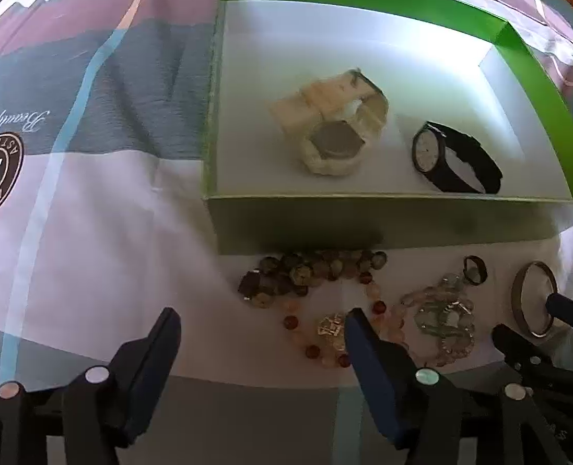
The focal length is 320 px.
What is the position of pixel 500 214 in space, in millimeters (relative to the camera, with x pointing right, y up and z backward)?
(112, 9, -141)

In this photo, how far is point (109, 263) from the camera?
163 mm

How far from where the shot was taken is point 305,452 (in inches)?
5.54

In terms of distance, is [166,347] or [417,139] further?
[417,139]

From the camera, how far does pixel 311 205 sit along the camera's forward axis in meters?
0.120

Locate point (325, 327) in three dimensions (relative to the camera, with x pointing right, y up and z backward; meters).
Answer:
(0.021, -0.050, -0.166)

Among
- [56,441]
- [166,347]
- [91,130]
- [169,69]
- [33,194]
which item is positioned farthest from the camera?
[169,69]

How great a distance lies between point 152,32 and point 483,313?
0.347 metres

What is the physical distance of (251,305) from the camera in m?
0.165

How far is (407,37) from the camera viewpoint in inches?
9.60

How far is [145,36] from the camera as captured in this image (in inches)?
9.03

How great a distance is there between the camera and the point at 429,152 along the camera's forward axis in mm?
194

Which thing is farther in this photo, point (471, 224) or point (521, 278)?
point (521, 278)

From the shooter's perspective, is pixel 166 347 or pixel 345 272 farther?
pixel 345 272

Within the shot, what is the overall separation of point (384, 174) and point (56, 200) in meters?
0.218

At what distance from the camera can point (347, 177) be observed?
7.82 inches

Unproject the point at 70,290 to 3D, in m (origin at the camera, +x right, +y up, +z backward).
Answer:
(-0.124, -0.034, -0.154)

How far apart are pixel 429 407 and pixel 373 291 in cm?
11.3

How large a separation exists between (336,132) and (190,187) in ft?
0.310

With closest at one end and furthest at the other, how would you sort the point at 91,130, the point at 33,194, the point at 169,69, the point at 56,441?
the point at 56,441, the point at 33,194, the point at 91,130, the point at 169,69

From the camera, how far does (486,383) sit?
16.3cm

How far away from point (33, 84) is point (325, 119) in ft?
0.874

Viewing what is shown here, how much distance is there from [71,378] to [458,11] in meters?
0.404
